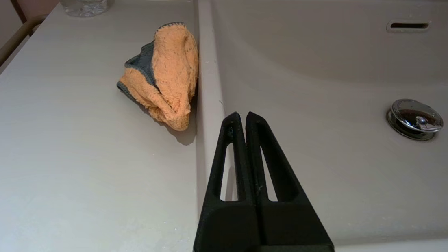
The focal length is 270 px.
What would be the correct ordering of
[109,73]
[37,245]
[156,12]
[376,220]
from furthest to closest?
[156,12]
[109,73]
[376,220]
[37,245]

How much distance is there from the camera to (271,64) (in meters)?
0.40

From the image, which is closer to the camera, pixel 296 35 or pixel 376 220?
pixel 376 220

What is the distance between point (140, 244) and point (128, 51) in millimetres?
258

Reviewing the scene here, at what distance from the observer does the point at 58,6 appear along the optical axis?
43.2cm

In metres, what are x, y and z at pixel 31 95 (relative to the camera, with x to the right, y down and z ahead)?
(-0.211, -0.034, 0.284)

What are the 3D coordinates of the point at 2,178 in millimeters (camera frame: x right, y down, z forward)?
(-183, 43, 212)

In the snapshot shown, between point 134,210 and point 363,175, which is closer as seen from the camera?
point 134,210

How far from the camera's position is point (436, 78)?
40.8 cm

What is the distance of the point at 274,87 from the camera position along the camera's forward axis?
380 millimetres

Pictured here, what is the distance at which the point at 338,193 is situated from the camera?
262 mm

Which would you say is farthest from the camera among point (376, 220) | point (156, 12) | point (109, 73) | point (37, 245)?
point (156, 12)

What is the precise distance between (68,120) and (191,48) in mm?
144

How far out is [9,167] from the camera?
219 millimetres

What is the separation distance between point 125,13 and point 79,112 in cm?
22.4

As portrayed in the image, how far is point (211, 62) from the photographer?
0.22 meters

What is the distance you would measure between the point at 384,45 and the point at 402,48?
27mm

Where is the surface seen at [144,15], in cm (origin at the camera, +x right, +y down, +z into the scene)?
(-12.7, -17.6, 42.1)

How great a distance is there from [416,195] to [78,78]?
389mm

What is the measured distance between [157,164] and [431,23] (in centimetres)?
41.8

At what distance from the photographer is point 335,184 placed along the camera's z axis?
26.9 centimetres

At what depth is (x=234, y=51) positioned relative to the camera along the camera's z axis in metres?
0.37

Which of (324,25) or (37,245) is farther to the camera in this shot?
(324,25)
